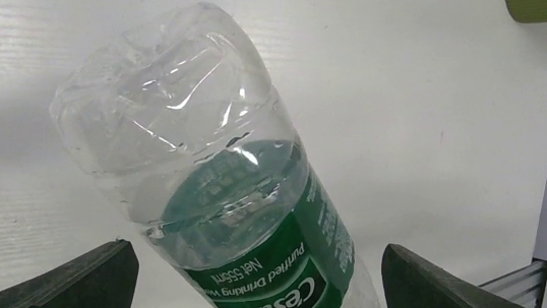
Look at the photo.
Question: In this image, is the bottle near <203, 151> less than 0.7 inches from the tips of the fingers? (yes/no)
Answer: no

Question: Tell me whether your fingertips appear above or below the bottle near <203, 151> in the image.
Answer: below

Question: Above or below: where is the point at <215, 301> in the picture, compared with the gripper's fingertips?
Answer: below

